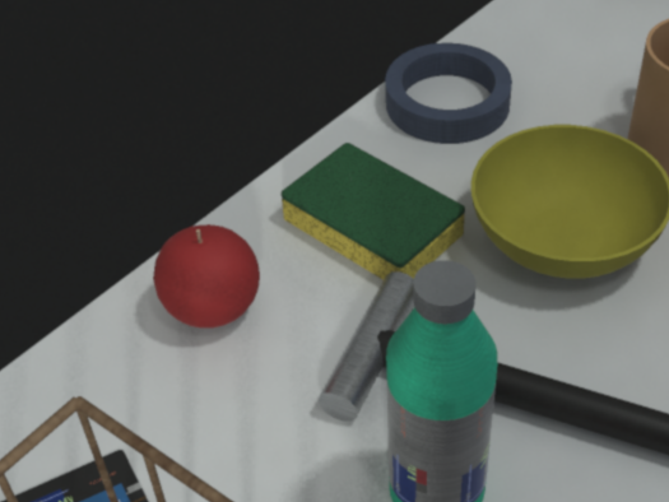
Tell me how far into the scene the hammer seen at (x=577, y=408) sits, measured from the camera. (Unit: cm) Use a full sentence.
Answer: The depth of the hammer seen at (x=577, y=408) is 66.7 cm.
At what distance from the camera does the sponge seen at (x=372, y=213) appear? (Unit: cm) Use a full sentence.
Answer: From the viewpoint of this photo, the sponge seen at (x=372, y=213) is 78.8 cm away.
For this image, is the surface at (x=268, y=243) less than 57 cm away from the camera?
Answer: no
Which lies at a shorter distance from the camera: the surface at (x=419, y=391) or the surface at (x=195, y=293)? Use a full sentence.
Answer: Of the surface at (x=419, y=391) and the surface at (x=195, y=293), the camera is closer to the surface at (x=419, y=391).
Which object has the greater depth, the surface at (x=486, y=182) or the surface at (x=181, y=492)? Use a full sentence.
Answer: Comparing the surface at (x=181, y=492) and the surface at (x=486, y=182), the more distant object is the surface at (x=486, y=182).
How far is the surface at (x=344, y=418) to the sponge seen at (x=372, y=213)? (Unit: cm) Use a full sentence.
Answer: The estimated distance from the sponge seen at (x=372, y=213) to the surface at (x=344, y=418) is 16.3 cm.
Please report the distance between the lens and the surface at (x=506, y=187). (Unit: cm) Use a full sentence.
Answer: The estimated depth of the surface at (x=506, y=187) from the camera is 81.4 cm.
